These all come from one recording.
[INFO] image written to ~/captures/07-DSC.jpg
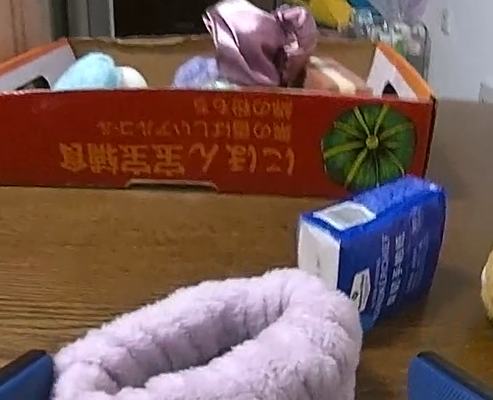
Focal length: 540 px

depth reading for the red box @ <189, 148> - 33.9 cm
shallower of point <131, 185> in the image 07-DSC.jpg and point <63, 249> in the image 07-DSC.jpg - Point <63, 249> in the image 07-DSC.jpg
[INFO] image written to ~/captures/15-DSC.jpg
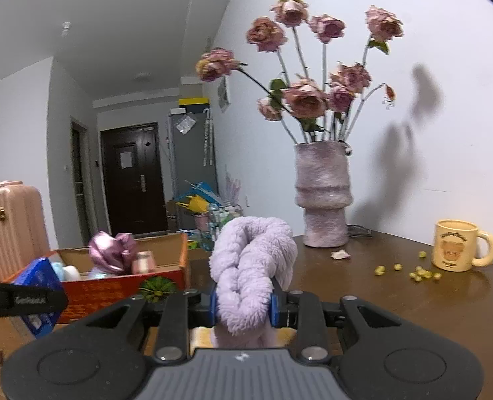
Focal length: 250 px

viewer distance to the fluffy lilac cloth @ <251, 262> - 12.6 cm
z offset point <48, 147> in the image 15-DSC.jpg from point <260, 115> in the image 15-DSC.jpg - 60.6 cm
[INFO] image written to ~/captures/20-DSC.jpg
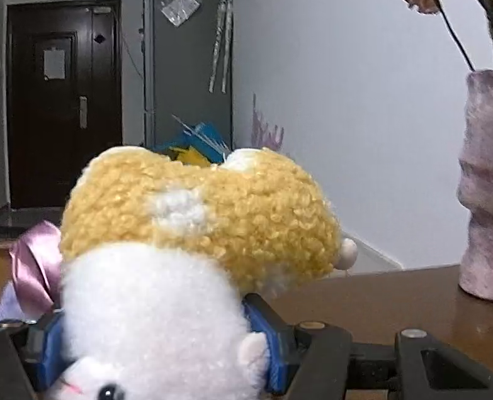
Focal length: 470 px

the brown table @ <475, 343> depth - 37.0 cm
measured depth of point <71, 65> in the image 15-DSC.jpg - 232.2 cm
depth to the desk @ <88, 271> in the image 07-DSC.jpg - 26.9 cm
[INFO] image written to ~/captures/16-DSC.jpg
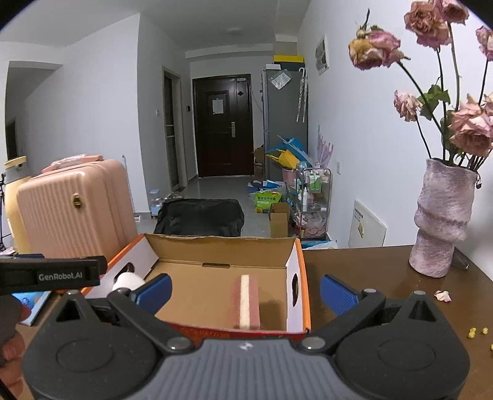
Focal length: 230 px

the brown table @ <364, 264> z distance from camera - 44.7 cm
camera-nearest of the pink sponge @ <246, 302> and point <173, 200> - The pink sponge @ <246, 302>
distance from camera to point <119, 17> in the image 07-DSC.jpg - 462.4 cm
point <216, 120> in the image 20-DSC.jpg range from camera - 299.6 cm
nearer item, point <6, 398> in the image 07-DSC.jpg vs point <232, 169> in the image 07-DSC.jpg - Point <6, 398> in the image 07-DSC.jpg
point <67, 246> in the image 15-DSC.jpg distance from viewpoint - 240.2 cm
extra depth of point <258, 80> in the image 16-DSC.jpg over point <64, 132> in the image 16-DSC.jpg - 168.2 cm
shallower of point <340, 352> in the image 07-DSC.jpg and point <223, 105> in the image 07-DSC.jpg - Point <340, 352> in the image 07-DSC.jpg
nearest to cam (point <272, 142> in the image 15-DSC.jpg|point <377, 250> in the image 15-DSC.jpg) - Point <377, 250> in the image 15-DSC.jpg
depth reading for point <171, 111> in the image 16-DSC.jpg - 345.9 cm
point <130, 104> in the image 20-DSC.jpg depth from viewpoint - 452.8 cm
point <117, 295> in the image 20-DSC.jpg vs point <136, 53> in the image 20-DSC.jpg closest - Point <117, 295> in the image 20-DSC.jpg
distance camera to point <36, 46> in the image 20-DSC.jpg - 418.9 cm
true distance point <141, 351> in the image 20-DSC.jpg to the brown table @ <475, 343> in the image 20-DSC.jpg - 36.9 cm
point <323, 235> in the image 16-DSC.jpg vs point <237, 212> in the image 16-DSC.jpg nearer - Point <237, 212> in the image 16-DSC.jpg
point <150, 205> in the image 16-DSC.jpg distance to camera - 273.6 cm
